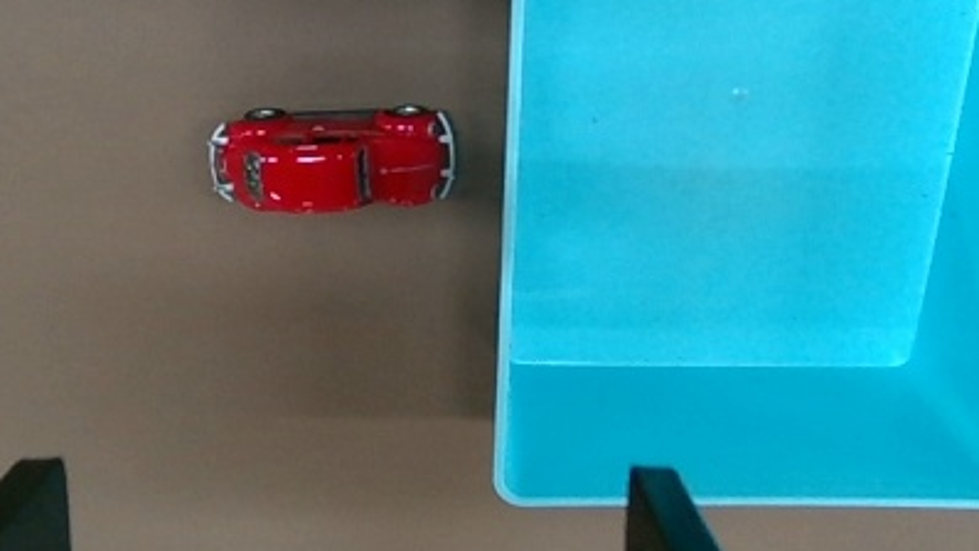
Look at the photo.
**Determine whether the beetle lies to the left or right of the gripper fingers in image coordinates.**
left

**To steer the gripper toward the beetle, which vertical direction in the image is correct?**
up

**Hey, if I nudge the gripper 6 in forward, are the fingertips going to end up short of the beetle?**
yes

